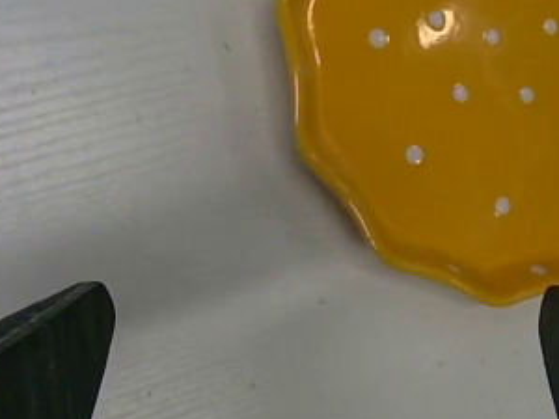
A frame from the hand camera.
From the viewpoint of this photo, the spot at pixel 177,13 is 25.5 centimeters away.
The camera sees the spot at pixel 401,291 at a depth of 28.2 centimeters.
Looking through the camera, the spot at pixel 259,330 is about 26.4 centimeters away.
Measured in 3D, the distance from the spot at pixel 177,13 to the spot at pixel 520,81 is 14.0 centimeters.
